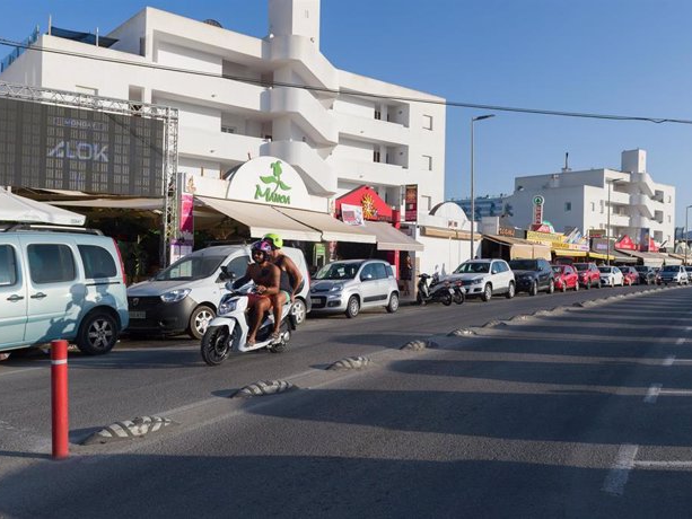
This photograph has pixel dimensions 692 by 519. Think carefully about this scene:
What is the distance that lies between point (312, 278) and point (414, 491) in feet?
53.3

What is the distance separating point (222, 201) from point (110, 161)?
4.67 metres

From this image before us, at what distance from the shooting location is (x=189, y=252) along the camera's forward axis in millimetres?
18674

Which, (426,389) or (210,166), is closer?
(426,389)

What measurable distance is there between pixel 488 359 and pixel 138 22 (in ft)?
84.6

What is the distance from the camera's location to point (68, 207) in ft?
68.3

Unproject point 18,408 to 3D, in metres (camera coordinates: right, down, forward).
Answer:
(-3.35, 1.53, 6.97)

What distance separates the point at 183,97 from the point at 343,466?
28275mm

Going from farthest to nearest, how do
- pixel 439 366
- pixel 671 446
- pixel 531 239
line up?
pixel 531 239 → pixel 439 366 → pixel 671 446

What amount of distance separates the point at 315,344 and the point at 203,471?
751cm

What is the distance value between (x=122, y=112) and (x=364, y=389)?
41.1ft

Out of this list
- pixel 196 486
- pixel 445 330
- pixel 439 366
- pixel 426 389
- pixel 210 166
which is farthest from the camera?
pixel 210 166

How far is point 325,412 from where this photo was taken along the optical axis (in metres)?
6.97

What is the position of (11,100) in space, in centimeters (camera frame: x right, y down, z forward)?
(-786, -373, 1601)

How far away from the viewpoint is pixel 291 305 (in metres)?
11.0

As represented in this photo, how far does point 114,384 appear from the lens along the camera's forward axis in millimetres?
8337

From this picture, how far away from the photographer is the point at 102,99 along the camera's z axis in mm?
17231

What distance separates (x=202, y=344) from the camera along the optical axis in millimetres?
9518

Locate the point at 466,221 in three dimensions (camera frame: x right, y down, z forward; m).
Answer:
(7.06, -2.21, 40.05)

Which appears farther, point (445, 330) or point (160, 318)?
point (445, 330)

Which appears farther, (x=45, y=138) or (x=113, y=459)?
(x=45, y=138)

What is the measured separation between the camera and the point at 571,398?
778 centimetres

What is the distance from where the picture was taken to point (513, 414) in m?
6.96
